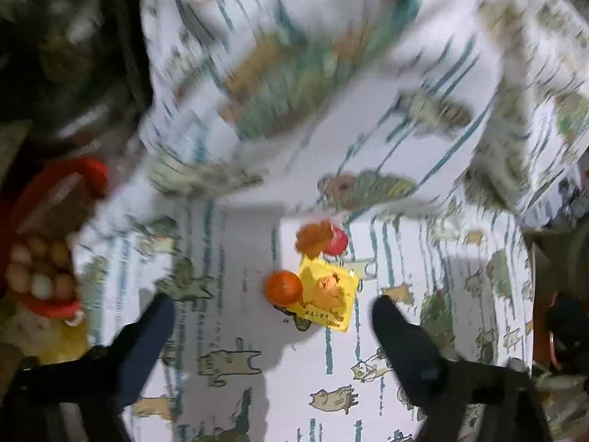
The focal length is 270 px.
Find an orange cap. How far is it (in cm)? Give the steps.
Position in the image: (284, 286)
Edge pixels: (265, 296), (301, 280)
Span in pixels = sqrt((301 - 265)**2 + (296 - 280)**2) = 39 px
Actual span ~ 3.4 cm
Distance = focal length * actual span / span in pixels = 270 * 3.4 / 39 = 23.5 cm
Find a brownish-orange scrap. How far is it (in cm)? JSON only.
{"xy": [312, 237], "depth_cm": 24.8}
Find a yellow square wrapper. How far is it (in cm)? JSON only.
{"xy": [328, 295], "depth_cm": 23.2}
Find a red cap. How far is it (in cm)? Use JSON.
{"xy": [336, 240], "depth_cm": 25.1}
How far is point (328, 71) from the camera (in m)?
0.080
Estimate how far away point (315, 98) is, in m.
0.097
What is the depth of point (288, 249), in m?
0.249
